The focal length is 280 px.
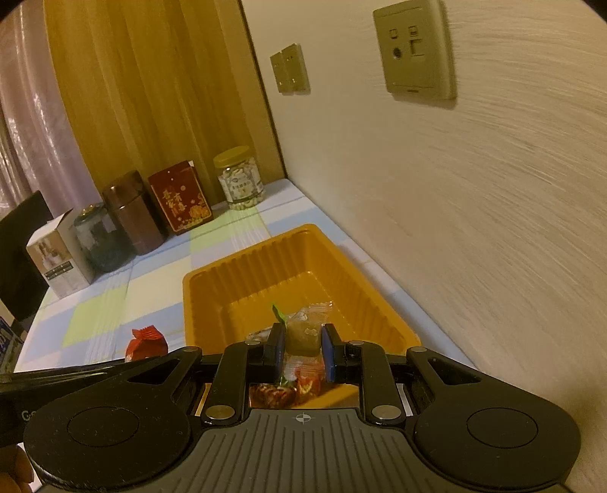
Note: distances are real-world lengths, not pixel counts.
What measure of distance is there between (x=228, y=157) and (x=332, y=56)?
38.5cm

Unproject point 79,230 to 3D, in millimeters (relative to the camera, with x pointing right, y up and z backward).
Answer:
(-542, 81, -537)

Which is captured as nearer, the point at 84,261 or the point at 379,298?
the point at 379,298

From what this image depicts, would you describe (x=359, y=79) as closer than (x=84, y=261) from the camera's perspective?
Yes

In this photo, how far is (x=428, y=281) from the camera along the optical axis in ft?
0.989

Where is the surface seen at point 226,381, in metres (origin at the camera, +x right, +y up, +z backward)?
(-0.020, -0.031, -0.069)

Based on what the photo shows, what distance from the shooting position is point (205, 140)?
0.643 metres

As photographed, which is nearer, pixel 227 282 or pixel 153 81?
pixel 227 282

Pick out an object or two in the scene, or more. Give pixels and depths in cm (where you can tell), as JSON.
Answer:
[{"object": "white carton", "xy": [57, 262], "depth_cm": 51.8}, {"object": "clear-wrapped brown candy", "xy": [302, 334]}]

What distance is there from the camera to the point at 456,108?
0.164 m

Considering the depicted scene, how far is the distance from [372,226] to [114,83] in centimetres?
67.9

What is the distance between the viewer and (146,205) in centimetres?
59.8

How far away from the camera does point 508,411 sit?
0.048 m

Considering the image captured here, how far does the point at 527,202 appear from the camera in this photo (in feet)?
0.459

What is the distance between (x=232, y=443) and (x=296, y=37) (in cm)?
48.0

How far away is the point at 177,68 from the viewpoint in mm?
517

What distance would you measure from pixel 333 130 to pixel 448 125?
0.753ft

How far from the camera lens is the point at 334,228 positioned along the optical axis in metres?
0.522
